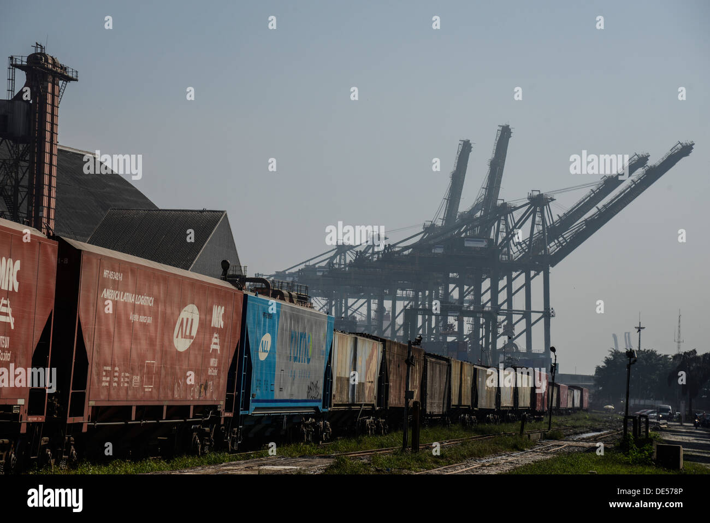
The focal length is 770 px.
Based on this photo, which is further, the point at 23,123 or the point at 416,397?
the point at 23,123

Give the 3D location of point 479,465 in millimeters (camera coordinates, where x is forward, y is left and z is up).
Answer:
(22344, -3607, -5914)

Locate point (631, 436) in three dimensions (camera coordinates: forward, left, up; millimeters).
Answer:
(33344, -11961, -7595)

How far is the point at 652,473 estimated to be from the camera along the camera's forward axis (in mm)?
22406

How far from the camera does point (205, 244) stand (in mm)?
54406

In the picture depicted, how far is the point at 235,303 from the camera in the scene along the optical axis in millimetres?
20438

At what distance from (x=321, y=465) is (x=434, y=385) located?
66.9 ft

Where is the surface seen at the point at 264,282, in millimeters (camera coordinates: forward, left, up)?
(29516, 3487, -817)

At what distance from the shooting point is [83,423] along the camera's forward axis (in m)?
14.5

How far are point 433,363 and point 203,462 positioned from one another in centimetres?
2140

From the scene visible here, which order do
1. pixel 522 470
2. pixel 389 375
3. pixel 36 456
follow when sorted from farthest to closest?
pixel 389 375 → pixel 522 470 → pixel 36 456

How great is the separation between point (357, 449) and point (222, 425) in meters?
6.52

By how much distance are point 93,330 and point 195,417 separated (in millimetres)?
5481

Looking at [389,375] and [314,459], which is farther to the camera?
[389,375]

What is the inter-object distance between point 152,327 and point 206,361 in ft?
9.45

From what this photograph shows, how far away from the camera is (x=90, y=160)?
75688 millimetres

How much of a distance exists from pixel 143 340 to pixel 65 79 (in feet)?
157

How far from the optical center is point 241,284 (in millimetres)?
25516

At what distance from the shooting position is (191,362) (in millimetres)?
18281

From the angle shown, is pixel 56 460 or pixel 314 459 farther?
pixel 314 459

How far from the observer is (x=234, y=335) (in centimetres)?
2048

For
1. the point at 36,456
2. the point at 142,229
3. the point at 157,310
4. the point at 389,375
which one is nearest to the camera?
the point at 36,456

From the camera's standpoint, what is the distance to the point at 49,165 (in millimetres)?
56969
